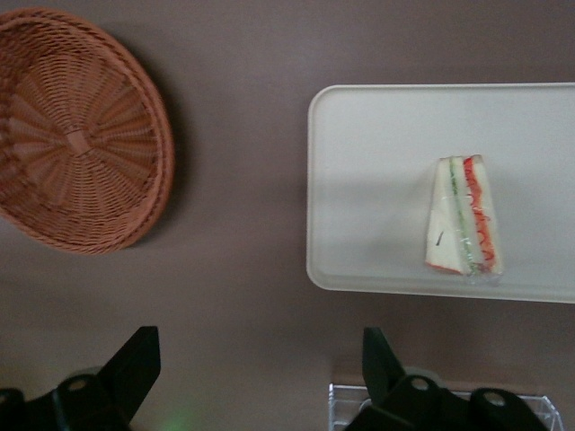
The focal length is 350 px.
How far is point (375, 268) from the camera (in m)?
0.474
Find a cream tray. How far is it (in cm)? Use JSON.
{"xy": [369, 162], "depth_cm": 43.2}
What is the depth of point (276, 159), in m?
0.448
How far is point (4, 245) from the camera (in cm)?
54.8
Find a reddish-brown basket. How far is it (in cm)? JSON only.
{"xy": [77, 135], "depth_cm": 45.7}
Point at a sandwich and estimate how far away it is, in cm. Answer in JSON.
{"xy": [463, 228], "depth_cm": 38.9}
